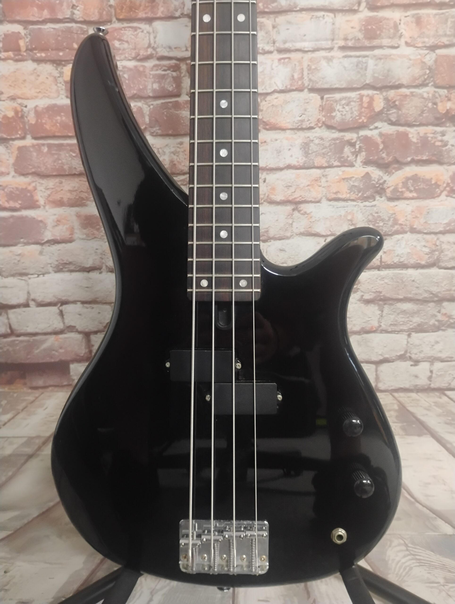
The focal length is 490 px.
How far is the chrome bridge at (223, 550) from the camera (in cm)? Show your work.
Endpoints: (179, 546), (268, 547)
Physical span ~ 8.1 cm
Apparent span = sqrt((268 - 179)**2 + (547 - 546)**2) = 89 px
Distance = focal length * physical span / apparent span = 490 * 8.1 / 89 = 44.6 cm
